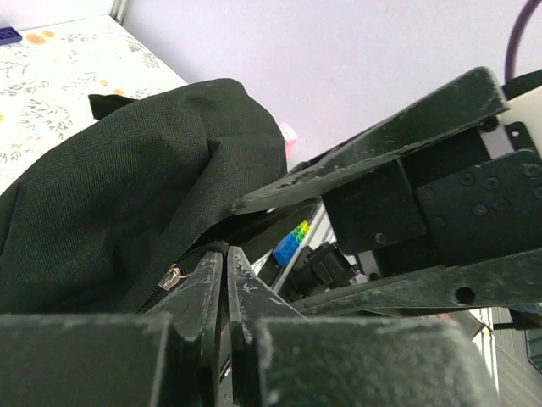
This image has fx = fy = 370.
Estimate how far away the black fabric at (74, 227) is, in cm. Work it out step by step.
Real size ≈ 8.3 cm
Edge pixels: (23, 174), (144, 300)
Size in the image = √((144 − 23)² + (300 − 174)²) = 175 px
Depth = focal length × real size ÷ size in the image = 370 × 8.3 ÷ 175 = 17.5 cm
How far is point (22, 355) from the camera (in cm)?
3.2
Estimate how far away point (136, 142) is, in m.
0.184
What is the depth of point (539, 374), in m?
2.427
